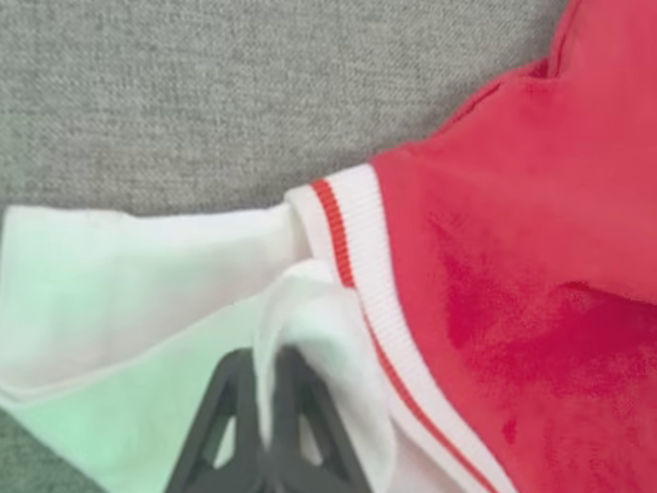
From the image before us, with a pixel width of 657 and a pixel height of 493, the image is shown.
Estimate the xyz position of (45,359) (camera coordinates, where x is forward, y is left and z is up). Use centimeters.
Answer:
(11.0, 4.4, -1.8)

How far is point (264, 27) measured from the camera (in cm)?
13.9

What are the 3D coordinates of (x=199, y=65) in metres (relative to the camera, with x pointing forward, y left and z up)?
(0.133, 0.024, 0.033)

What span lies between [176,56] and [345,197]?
4.1cm

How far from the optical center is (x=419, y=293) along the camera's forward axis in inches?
5.10

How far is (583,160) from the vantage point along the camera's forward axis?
0.525ft

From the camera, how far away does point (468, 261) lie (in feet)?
0.452

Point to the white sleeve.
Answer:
(104, 286)

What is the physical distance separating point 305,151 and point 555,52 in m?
0.065

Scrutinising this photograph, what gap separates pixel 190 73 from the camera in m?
0.132

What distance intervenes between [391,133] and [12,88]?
0.071m

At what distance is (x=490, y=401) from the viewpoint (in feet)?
0.440

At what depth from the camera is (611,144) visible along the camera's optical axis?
0.543ft

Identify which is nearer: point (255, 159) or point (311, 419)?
point (311, 419)

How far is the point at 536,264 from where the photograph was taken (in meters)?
0.138

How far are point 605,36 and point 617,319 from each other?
0.068m

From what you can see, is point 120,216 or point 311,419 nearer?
point 311,419
